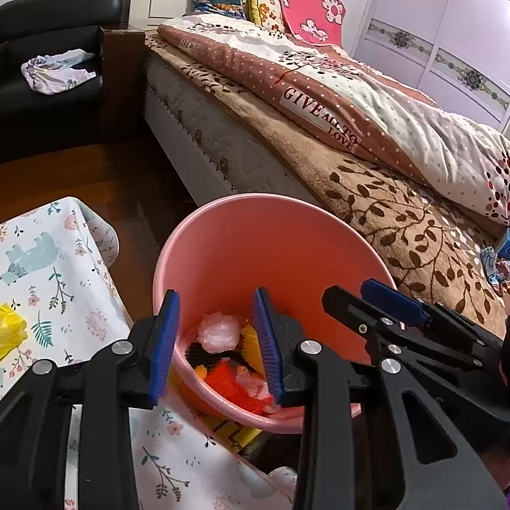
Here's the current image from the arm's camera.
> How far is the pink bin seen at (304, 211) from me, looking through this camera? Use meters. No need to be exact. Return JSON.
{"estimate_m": 0.28}
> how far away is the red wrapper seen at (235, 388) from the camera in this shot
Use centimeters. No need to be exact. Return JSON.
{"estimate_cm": 26}
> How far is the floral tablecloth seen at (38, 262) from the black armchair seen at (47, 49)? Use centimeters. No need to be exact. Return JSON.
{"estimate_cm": 144}
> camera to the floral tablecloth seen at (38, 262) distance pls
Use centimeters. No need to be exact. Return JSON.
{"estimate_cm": 21}
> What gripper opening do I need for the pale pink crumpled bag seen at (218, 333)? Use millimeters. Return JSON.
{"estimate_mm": 59}
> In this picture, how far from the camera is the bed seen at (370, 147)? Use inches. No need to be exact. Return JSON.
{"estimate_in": 16}
